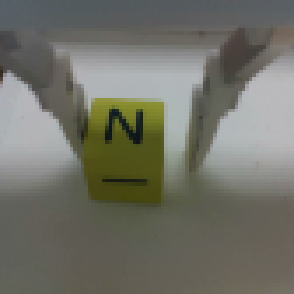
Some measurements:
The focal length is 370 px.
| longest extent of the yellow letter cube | 2 inches |
